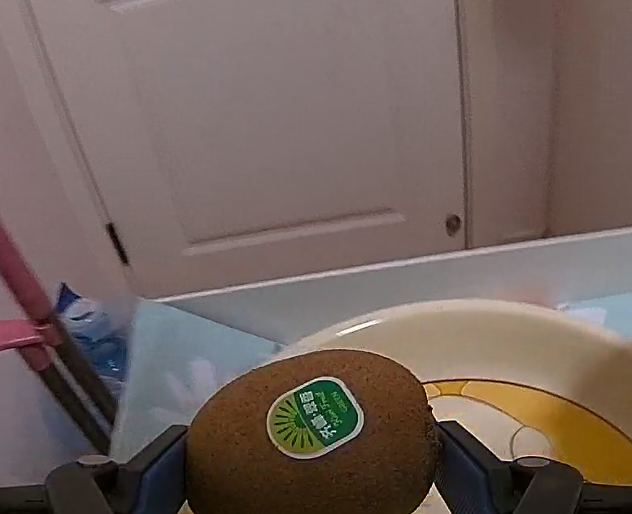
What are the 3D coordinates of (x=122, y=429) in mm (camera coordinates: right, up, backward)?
(-67, -59, -196)

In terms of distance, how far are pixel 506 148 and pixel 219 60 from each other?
0.599m

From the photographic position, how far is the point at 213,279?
137.1cm

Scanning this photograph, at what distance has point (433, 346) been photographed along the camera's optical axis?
0.233 m

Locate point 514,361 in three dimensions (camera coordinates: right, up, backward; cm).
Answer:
(7.8, -4.0, -22.6)

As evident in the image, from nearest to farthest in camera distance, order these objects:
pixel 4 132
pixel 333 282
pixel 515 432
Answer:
pixel 515 432 → pixel 333 282 → pixel 4 132

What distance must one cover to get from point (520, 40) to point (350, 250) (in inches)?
22.93

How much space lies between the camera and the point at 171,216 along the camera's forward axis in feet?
4.120

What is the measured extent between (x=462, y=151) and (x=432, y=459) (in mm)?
1138

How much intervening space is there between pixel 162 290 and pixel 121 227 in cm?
19.7

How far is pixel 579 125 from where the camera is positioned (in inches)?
40.99

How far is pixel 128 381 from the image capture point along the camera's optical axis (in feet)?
0.689

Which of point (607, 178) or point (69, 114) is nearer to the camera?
point (607, 178)

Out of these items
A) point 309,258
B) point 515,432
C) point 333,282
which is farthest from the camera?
point 309,258

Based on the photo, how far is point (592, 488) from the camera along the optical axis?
93 millimetres

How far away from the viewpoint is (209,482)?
12.6 cm

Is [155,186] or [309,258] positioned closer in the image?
[155,186]

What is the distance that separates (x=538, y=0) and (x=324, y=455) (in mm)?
1099

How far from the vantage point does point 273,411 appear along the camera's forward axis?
5.08 inches

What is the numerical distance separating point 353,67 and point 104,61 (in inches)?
18.06

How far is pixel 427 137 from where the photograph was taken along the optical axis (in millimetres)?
1176

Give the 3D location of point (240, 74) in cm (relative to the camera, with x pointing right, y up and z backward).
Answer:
(-13.8, 33.6, -107.4)

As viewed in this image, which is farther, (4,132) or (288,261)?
(288,261)
